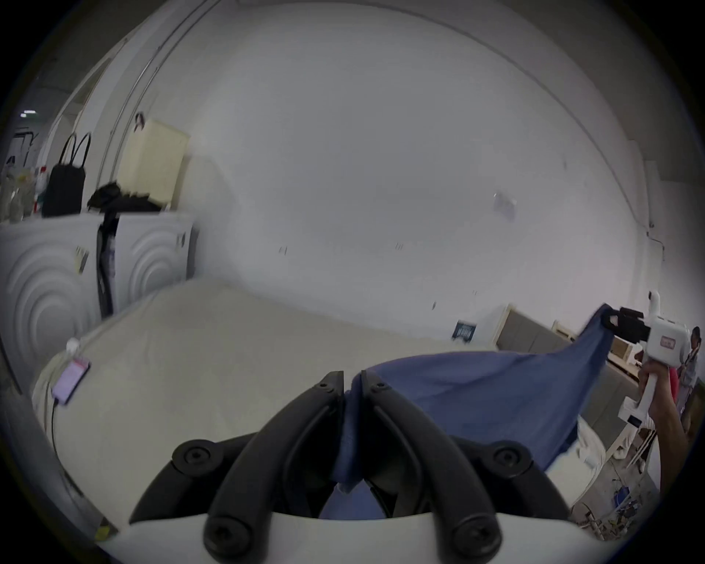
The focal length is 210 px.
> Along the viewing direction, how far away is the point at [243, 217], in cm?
Seen from the camera, the point at [243, 217] lies at a depth of 76.7cm.
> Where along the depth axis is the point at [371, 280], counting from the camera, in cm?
The distance from the camera to the point at [371, 280] is 83.4cm.
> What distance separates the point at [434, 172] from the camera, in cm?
The distance from the camera to the point at [434, 172] is 75.7cm.
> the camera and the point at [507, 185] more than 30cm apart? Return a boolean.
True
